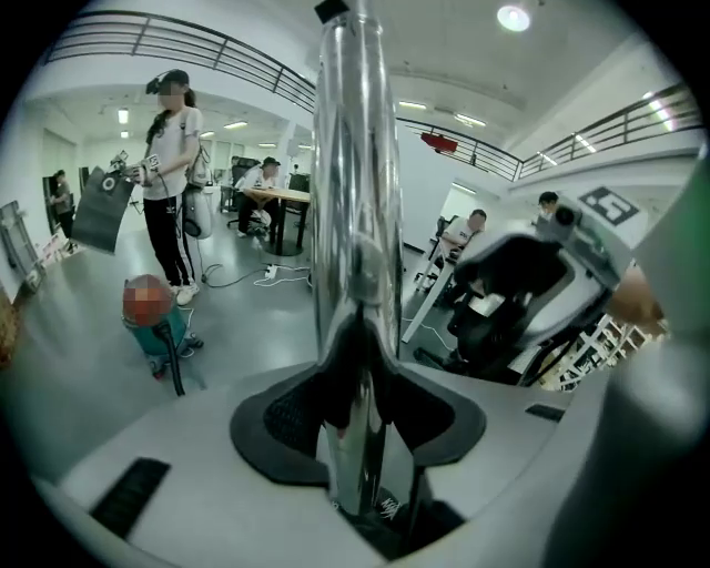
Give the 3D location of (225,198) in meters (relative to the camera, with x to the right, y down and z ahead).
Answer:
(-2.964, -1.895, 3.080)

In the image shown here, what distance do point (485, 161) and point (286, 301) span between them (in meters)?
6.52

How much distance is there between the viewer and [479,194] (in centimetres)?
449.7

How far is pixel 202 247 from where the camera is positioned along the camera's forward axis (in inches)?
66.41

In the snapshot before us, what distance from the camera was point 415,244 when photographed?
4034mm

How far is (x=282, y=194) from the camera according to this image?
157.7cm

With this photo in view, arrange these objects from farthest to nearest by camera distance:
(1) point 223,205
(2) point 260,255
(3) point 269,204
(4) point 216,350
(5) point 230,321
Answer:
(1) point 223,205 → (3) point 269,204 → (2) point 260,255 → (5) point 230,321 → (4) point 216,350

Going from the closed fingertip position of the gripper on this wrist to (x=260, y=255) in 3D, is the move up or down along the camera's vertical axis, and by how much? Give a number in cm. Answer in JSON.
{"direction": "up", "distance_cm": 35.4}

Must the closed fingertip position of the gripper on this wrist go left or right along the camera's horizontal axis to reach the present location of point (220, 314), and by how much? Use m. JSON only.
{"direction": "left", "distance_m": 1.001}

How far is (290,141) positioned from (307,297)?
410.4 cm

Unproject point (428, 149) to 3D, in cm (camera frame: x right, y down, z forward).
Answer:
(169.0, -298.4, 306.2)

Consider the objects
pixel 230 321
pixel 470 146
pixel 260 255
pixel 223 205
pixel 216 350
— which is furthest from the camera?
pixel 470 146

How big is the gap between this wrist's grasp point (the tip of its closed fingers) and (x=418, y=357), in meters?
1.29

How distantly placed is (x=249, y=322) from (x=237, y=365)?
35.1cm

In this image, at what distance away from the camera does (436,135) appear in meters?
3.97

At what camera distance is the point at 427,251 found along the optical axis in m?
4.35

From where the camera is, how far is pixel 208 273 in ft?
4.43

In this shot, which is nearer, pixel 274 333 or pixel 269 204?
pixel 274 333

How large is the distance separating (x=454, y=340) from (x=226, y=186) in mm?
4804

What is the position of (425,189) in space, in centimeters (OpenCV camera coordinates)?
(164.1, -210.8, 344.0)

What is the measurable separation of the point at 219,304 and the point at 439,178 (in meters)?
4.48

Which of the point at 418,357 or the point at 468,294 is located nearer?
the point at 468,294

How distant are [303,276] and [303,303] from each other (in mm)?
431

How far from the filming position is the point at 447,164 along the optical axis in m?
3.08

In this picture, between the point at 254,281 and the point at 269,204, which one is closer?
the point at 254,281

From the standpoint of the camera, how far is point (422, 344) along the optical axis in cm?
133.7

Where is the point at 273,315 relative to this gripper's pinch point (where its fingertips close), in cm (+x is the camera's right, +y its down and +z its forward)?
(-62.7, 21.9, 108.7)
